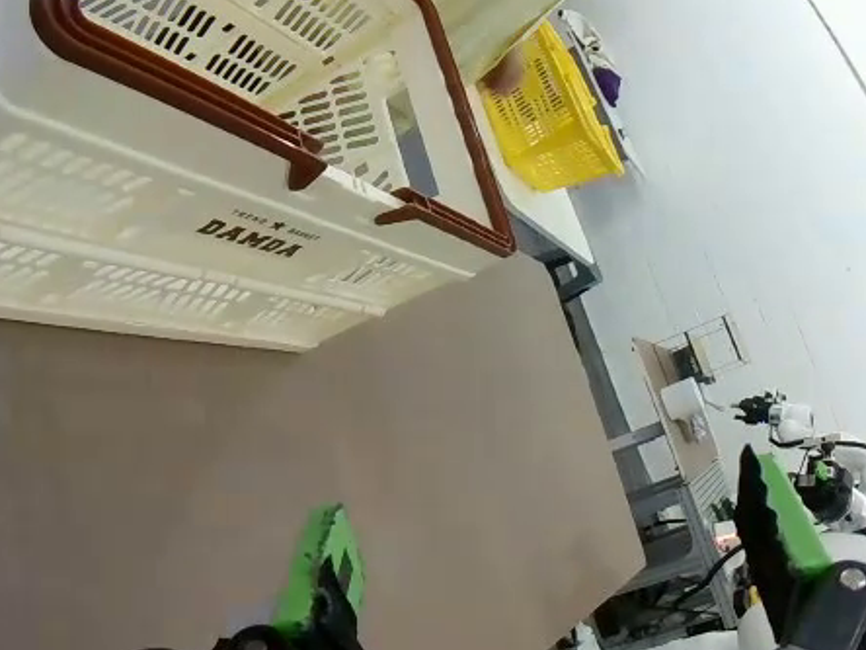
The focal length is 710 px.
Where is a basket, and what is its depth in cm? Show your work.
Pixel: (556, 145)
Endpoints: (496, 135), (591, 94)
Size in the image = sqrt((591 - 496)**2 + (135 - 94)**2) = 103 px
Actual size ~ 22.6 cm
Distance from the camera = focal length * actual size / size in the image = 710 * 22.6 / 103 = 155.8 cm
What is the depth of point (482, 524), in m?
0.738
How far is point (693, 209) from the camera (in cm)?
450.1
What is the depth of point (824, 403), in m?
4.074
